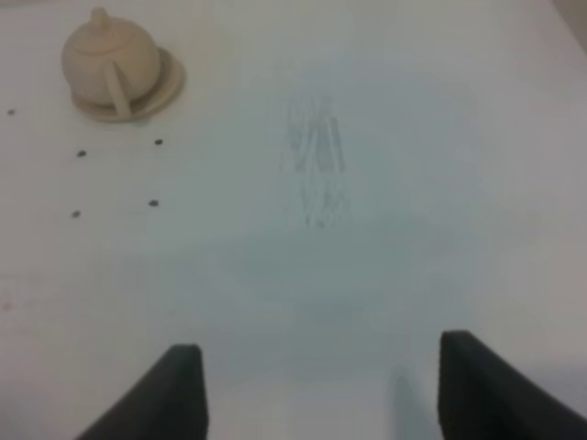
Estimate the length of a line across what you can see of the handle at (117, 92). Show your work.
Real span ≈ 5.1 cm
Endpoints: (106, 62), (126, 117)
Apparent span = √((126 − 106)² + (117 − 62)²) = 59 px
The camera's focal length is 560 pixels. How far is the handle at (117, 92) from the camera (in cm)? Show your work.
Depth = focal length × real span ÷ apparent span = 560 × 5.1 ÷ 59 = 48.4 cm
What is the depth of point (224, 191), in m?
0.473
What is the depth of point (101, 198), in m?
0.480
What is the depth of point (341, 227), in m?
0.440
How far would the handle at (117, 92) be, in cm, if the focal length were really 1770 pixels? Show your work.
Depth = focal length × real span ÷ apparent span = 1770 × 5.1 ÷ 59 = 153.0 cm
